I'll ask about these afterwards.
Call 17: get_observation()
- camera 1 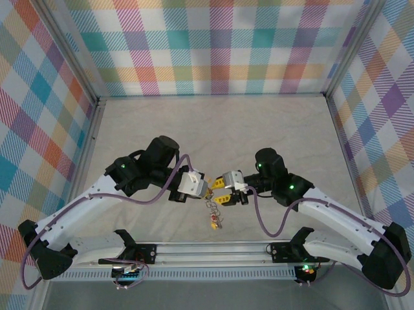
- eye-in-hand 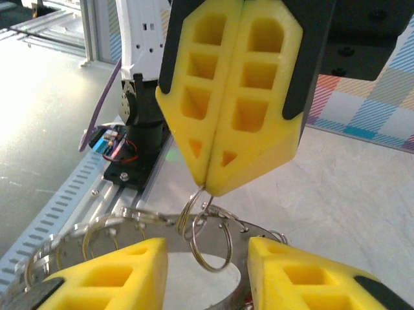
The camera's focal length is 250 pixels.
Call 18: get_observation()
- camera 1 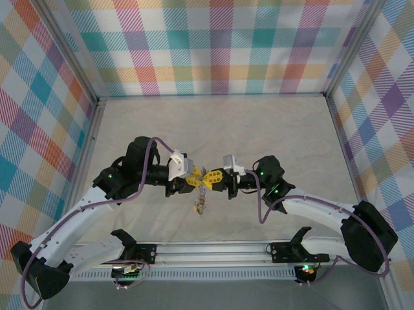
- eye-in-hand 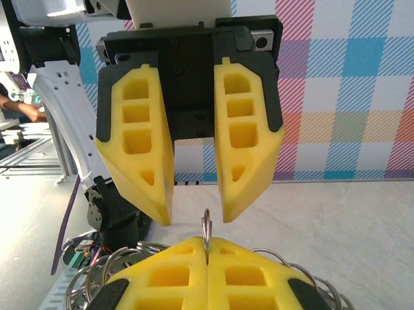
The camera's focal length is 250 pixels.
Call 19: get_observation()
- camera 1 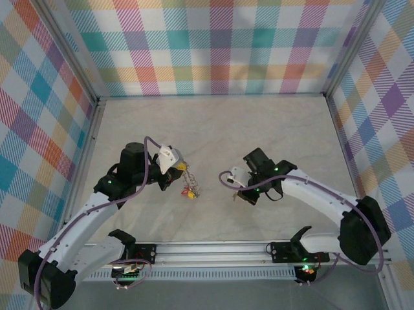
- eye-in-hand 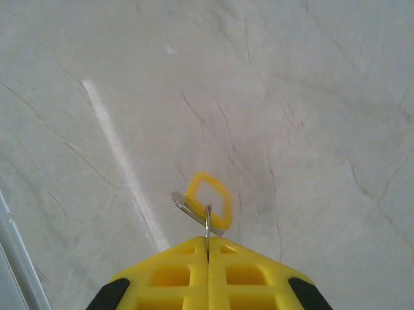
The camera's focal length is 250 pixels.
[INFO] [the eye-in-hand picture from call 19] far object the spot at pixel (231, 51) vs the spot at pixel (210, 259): the spot at pixel (231, 51)
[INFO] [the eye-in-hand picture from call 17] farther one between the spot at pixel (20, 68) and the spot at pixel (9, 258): the spot at pixel (20, 68)
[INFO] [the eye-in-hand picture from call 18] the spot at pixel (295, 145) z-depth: 70.1 cm
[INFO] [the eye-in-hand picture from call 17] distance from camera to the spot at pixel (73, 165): 41.3 cm
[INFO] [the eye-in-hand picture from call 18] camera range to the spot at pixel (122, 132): 9.8 cm
